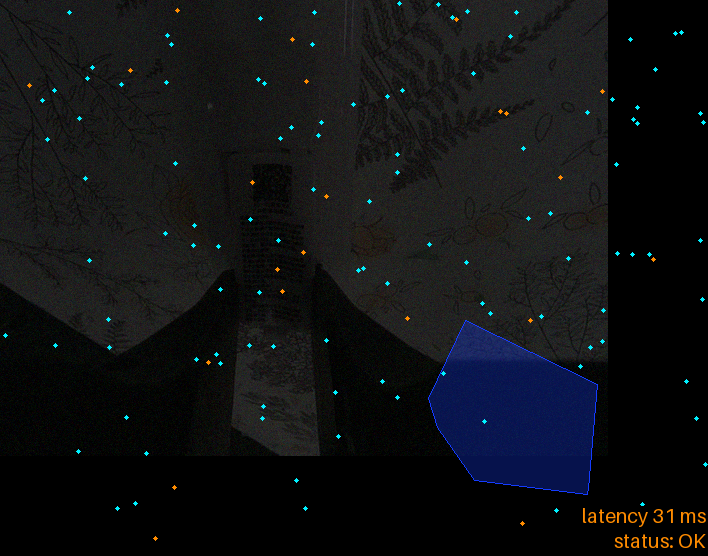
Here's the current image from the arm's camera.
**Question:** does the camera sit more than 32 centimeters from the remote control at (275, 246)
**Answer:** nope

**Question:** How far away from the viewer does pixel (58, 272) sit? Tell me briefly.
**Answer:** 18.6 centimeters or so.

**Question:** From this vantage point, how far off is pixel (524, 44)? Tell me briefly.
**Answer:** Approximately 11.8 centimeters.

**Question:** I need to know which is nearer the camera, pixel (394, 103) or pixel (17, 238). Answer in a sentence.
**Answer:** It's pixel (394, 103).

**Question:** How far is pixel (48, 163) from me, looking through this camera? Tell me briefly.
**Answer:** 14.5 centimeters, roughly.

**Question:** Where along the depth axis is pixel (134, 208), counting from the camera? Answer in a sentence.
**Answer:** The depth is 16.0 centimeters.

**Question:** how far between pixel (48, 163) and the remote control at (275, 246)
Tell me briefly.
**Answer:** roughly 8.5 centimeters

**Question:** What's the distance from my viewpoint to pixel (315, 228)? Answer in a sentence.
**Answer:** Its depth is about 12.5 centimeters.

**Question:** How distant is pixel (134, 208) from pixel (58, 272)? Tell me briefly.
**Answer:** Roughly 5.8 centimeters in a straight line.

